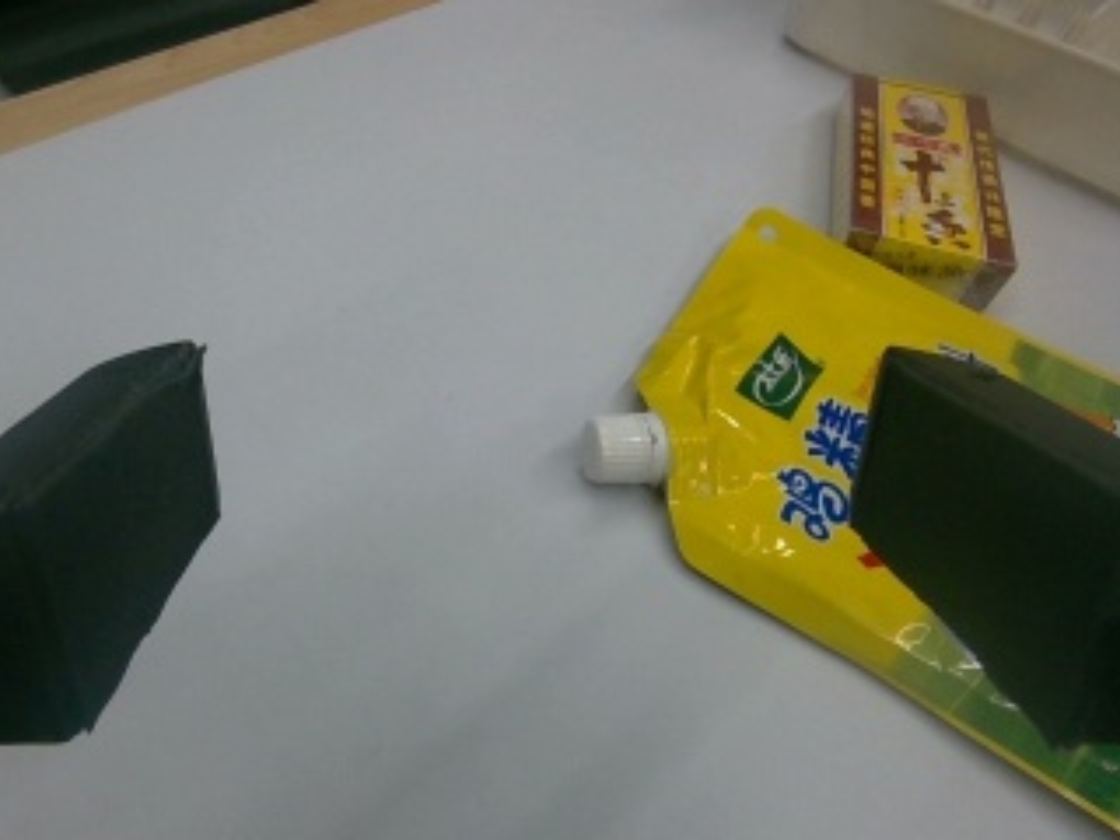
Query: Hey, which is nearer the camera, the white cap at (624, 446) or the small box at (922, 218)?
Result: The white cap.
